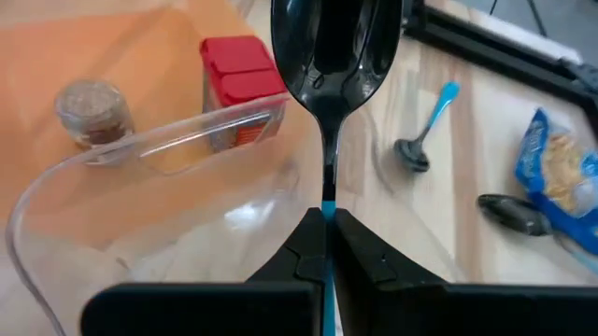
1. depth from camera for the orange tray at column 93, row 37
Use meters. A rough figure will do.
Close to 0.30 meters.
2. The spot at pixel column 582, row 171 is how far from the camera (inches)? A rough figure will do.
The camera is 12 inches from the spot at pixel column 582, row 171.
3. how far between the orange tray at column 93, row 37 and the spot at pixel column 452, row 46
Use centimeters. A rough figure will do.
Around 45 centimeters.
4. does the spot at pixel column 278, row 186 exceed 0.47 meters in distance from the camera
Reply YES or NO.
NO.
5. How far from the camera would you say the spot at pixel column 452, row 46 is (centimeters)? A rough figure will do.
About 44 centimeters from the camera.
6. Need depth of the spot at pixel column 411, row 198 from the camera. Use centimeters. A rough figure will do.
29 centimeters, roughly.
